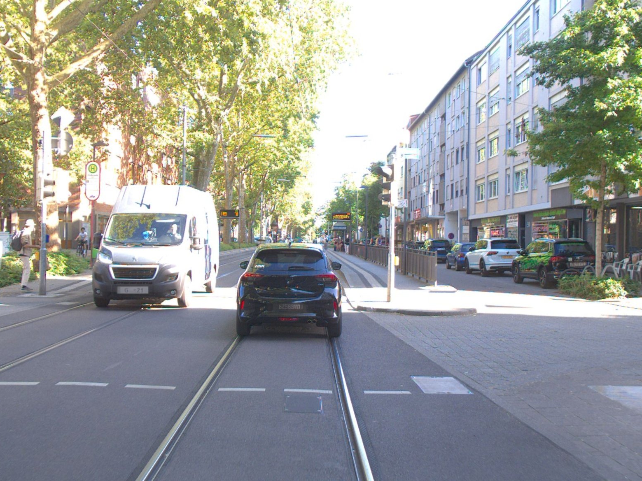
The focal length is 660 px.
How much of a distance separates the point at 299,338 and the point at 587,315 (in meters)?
6.84

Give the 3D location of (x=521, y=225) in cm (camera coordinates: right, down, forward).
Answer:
(1229, -86, 4116)

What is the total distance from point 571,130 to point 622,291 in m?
4.64

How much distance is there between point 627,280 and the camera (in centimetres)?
1955

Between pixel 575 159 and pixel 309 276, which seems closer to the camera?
pixel 309 276

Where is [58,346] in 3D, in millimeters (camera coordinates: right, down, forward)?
(-3748, 1442, 9416)

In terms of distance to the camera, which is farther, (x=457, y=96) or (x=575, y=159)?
(x=457, y=96)

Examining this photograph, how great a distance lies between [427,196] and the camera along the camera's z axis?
74.5m

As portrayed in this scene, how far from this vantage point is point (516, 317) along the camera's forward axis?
525 inches

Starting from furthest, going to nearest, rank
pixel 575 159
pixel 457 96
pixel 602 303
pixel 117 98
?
pixel 457 96
pixel 117 98
pixel 575 159
pixel 602 303

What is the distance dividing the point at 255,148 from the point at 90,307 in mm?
62269

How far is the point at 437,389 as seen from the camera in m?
7.13

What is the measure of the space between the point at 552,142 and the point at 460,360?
1307 centimetres

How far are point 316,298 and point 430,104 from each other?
62367 millimetres

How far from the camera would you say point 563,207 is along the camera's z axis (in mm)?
30151

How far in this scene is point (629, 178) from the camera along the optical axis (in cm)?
1860

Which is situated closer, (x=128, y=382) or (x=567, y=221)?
(x=128, y=382)

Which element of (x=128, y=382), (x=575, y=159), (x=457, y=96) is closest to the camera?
(x=128, y=382)

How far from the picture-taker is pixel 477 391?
275 inches

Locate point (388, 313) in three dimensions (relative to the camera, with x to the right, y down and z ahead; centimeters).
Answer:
(140, 145, 1392)

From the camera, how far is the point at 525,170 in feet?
130

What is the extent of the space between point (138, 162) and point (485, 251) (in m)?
54.7

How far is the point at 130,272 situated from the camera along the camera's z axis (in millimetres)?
14091
